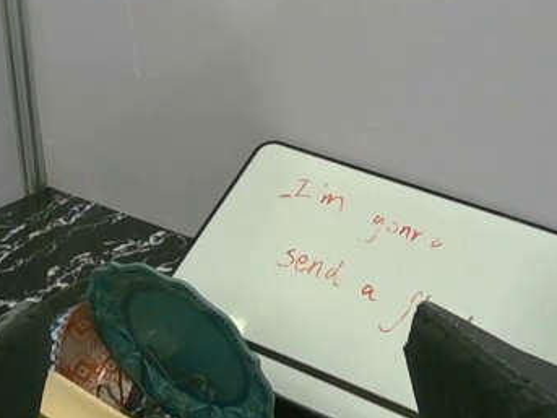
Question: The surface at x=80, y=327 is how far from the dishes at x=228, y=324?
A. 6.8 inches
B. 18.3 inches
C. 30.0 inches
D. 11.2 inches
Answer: A. 6.8 inches

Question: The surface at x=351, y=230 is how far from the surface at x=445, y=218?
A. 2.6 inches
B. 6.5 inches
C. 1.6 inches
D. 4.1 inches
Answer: D. 4.1 inches

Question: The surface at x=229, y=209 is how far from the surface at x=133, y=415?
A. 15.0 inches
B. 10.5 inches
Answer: B. 10.5 inches

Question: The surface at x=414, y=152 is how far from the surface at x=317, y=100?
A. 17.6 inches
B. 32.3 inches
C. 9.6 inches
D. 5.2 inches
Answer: D. 5.2 inches

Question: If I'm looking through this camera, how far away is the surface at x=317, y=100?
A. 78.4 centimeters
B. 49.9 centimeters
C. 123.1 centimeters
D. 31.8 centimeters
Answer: A. 78.4 centimeters

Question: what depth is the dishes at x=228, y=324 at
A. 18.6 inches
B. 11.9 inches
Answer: A. 18.6 inches

